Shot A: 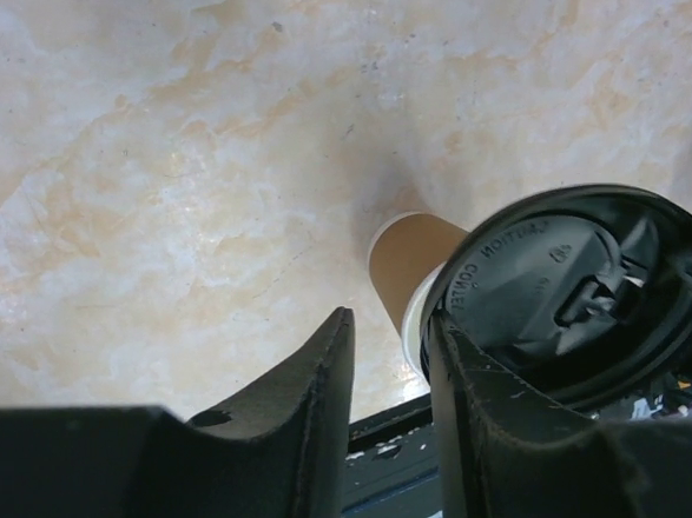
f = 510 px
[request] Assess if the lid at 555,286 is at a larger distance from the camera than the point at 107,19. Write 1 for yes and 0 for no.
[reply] 0
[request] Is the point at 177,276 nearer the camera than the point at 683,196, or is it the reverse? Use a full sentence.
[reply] For the point at 177,276 versus the point at 683,196, closer to the camera is the point at 177,276.
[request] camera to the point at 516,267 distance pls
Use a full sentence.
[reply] In camera coordinates, the point at 516,267 has a depth of 0.151 metres.
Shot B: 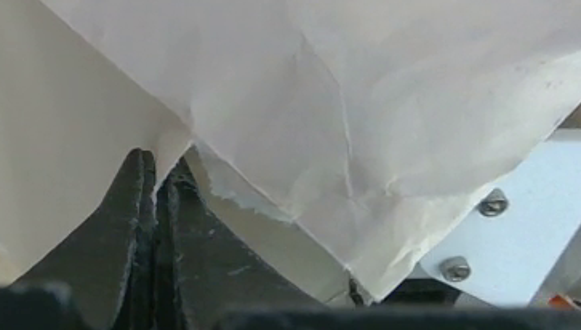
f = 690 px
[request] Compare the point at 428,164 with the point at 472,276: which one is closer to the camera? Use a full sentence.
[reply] Of the point at 428,164 and the point at 472,276, the camera is closer to the point at 428,164.
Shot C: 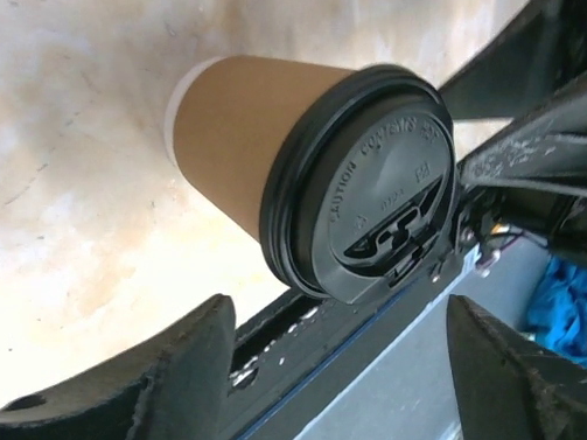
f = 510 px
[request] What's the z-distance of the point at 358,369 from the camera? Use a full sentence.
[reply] Relative to the camera, the point at 358,369 sits at a depth of 0.448 metres.
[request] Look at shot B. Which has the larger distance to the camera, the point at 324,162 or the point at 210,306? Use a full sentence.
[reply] Measured from the camera, the farther of the point at 324,162 and the point at 210,306 is the point at 324,162.
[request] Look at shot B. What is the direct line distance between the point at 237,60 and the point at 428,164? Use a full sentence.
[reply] The distance from the point at 237,60 to the point at 428,164 is 0.036 metres.
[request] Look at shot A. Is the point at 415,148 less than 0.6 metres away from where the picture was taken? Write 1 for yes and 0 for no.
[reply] 1
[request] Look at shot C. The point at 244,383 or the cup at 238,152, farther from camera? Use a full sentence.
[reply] Between the cup at 238,152 and the point at 244,383, the one that lies farther from the camera is the point at 244,383.
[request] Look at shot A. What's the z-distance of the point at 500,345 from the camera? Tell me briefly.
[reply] The point at 500,345 is at a depth of 0.167 metres.
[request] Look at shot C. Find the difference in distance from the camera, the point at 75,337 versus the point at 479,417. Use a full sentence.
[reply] The offset in depth of the point at 75,337 relative to the point at 479,417 is 0.129 metres.
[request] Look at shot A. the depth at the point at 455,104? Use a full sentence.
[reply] The distance from the camera to the point at 455,104 is 0.316 metres.
